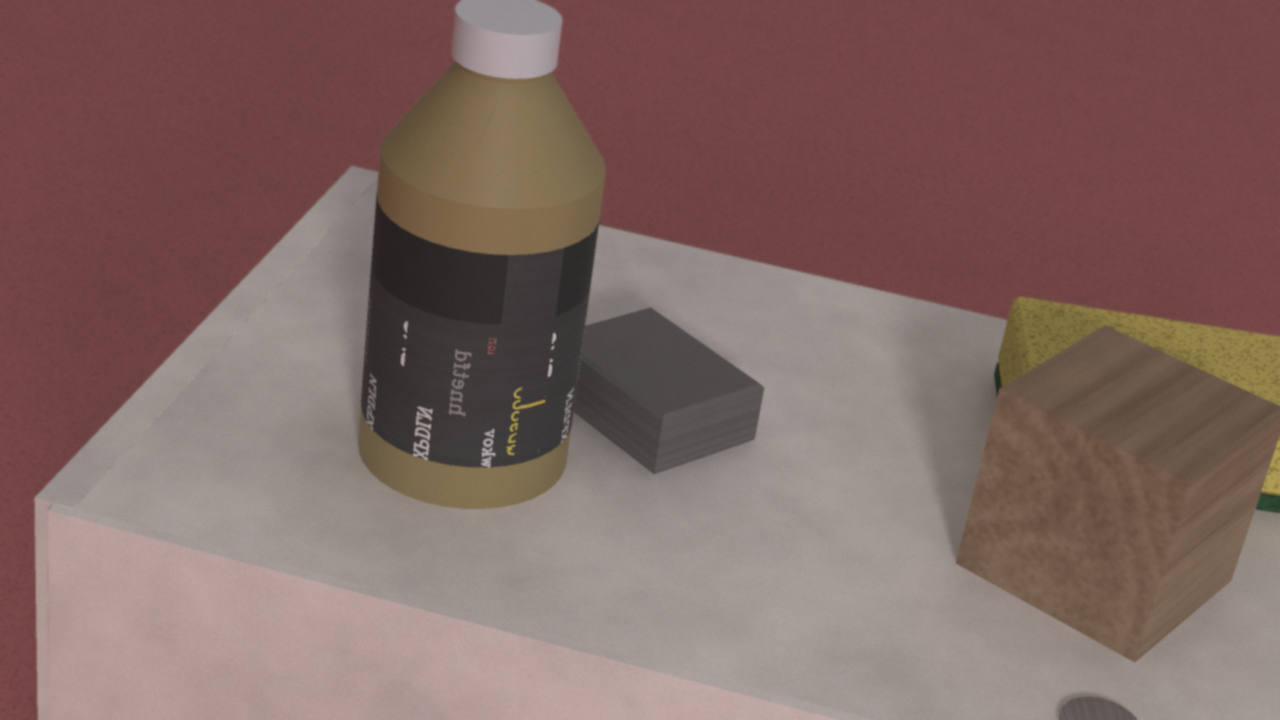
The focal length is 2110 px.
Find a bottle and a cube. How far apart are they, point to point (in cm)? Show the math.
Bottle: at (481, 271), depth: about 59.4 cm
Cube: at (1118, 489), depth: about 59.6 cm
Difference in the image plane: about 19.0 cm
Depth difference = 59.6 - 59.4 = 0.2 cm
Total distance = sqrt(difference in the image plane^2 + depth difference^2) = sqrt(19.0^2 + 0.2^2) = 19.0 cm
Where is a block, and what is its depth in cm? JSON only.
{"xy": [662, 391], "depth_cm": 66.5}
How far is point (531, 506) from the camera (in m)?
0.640
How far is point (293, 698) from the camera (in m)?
0.616
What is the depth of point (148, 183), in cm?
183.5
